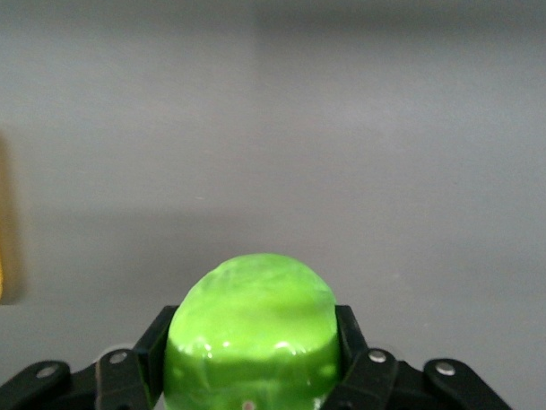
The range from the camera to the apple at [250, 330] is 4 inches.
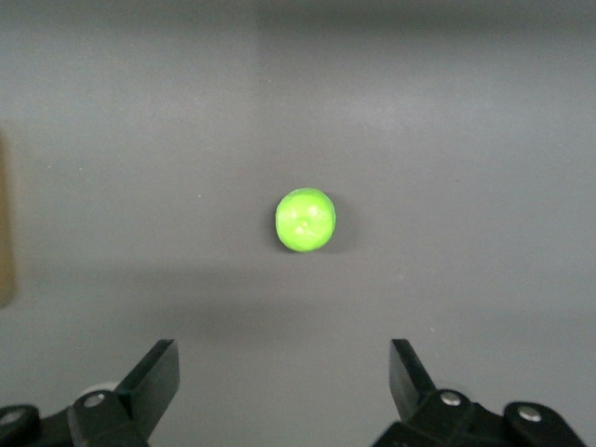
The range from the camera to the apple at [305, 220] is 16 inches.
